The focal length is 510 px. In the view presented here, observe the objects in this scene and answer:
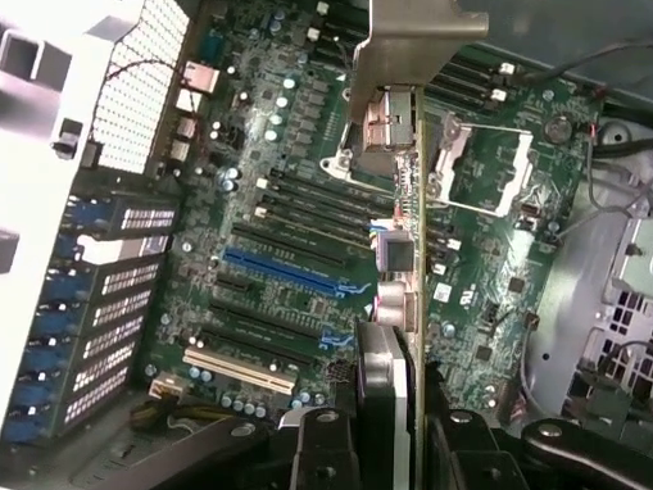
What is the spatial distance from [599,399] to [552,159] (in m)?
0.176

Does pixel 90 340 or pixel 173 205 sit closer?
pixel 90 340

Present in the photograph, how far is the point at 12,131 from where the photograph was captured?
0.411 m

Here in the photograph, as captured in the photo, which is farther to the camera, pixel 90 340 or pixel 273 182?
pixel 273 182

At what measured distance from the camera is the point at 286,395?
1.291 ft

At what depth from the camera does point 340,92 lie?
0.381 m

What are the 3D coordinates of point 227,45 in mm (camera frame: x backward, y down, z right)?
(-383, -152, -75)

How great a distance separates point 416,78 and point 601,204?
0.330 meters

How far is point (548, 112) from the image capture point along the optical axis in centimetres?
37.4

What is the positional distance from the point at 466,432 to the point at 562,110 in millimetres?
339

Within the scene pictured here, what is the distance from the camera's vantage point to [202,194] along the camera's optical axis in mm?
392

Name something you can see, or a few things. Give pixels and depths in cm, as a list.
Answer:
- case wall (4,85): 41.0 cm

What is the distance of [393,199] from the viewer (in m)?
0.375

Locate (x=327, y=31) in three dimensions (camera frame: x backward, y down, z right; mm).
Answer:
(-374, -160, 1)

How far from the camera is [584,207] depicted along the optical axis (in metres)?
0.381

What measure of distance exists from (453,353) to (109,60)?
0.991 ft

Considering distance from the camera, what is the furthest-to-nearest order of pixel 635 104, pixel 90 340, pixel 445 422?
pixel 635 104
pixel 90 340
pixel 445 422

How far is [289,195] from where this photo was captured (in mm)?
385
